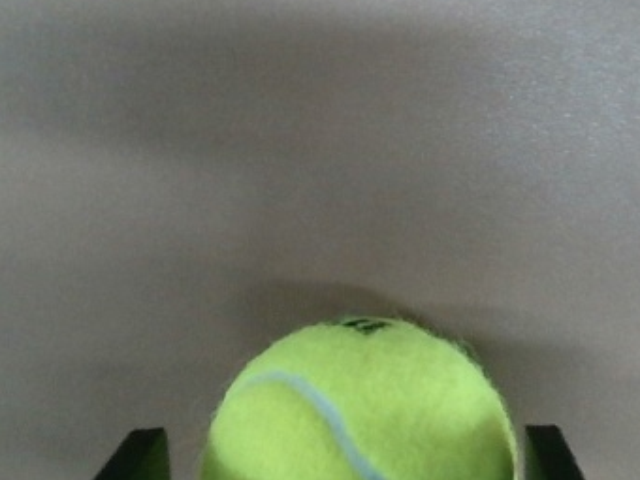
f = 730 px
Straight-line distance, pixel [168, 277] to pixel [580, 330], in cm? Just the number. 10.4
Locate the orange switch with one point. No orange switch in view.
Give me the depth of the yellow-green tennis ball at [360, 477]. [cm] Just the number. 13.6
